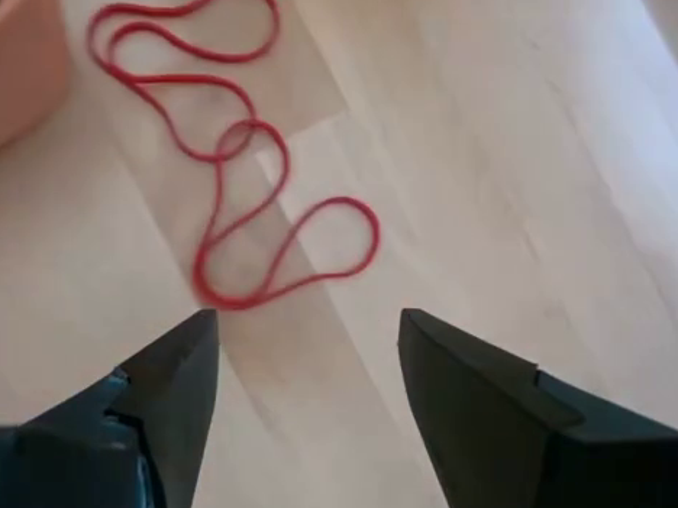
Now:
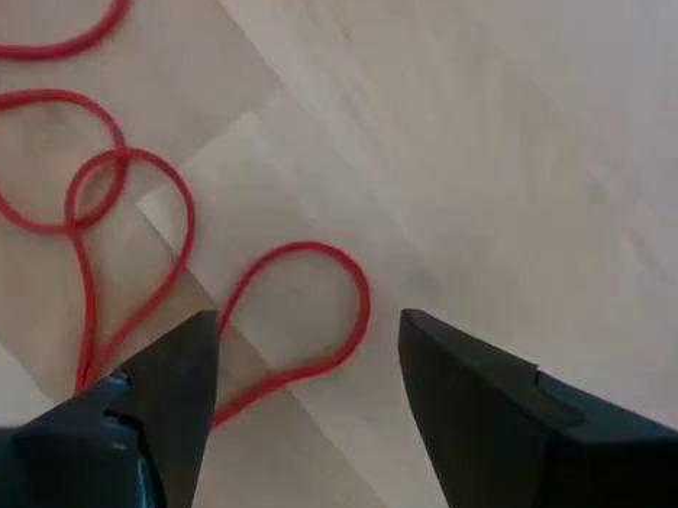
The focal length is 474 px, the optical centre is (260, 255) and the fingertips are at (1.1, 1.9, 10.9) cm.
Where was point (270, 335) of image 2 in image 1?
[317, 249]
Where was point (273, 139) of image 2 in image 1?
[339, 137]
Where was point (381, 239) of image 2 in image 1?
[389, 205]
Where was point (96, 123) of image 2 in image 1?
[241, 103]
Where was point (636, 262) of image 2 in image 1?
[527, 251]
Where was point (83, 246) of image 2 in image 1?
[220, 171]
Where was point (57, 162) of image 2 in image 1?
[215, 120]
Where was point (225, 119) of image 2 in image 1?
[314, 120]
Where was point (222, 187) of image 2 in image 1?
[305, 157]
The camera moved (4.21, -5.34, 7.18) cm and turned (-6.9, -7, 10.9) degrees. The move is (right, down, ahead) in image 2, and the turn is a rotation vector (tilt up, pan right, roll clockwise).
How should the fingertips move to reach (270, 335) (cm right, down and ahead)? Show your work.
Match in image 1: (317, 249)
Lens distortion: small
Without the rotation = (317, 249) rotated by (6.9, 7, -10.9) degrees = (370, 174)
Parallax in y = 174 − 335 = -161 px
Pixels from centre = 174 − 255 = -81 px
Depth = (focal length × move down − pixels from centre × move ahead) ÷ parallax = (474 × (-5.34) − (-81) × 7.18) ÷ (-161) = (-2531.16 − (-581.58)) ÷ (-161) = -1949.58 ÷ (-161) = 12.1 cm
Right of the camera = (x − centre x) × depth ÷ focal length = (270 − 260) × 12.1 ÷ 474 = 0.3 cm
Down from the camera = (y − centre y) × depth ÷ focal length = (335 − 255) × 12.1 ÷ 474 = 2.0 cm
Offset = (right, down, depth) − fingertips = (0.3, 2.0, 12.1) − (1.1, 1.9, 10.9) = (-0.8, 0.1, 1.2) cm
Would the fingertips close on that exact spot? maybe
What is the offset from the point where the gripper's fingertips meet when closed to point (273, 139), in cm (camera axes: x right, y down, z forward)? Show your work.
Match in image 1: (339, 137)
Lens distortion: small
Without the rotation = (339, 137) rotated by (6.9, 7, -10.9) degrees = (373, 51)
Parallax in x = 373 − 273 = 100 px
Pixels from centre = 373 − 260 = 113 px
Depth = (focal length × move right − pixels from centre × move ahead) ÷ parallax = (474 × 4.21 − 113 × 7.18) ÷ 100 = (1995.54 − 811.34) ÷ 100 = 1184.2 ÷ 100 = 11.8 cm
Right of the camera = (x − centre x) × depth ÷ focal length = (273 − 260) × 11.8 ÷ 474 = 0.3 cm
Down from the camera = (y − centre y) × depth ÷ focal length = (139 − 255) × 11.8 ÷ 474 = -2.9 cm
Offset = (right, down, depth) − fingertips = (0.3, -2.9, 11.8) − (1.1, 1.9, 10.9) = (-0.8, -4.8, 0.9) cm
Would the fingertips close on that exact spot? no
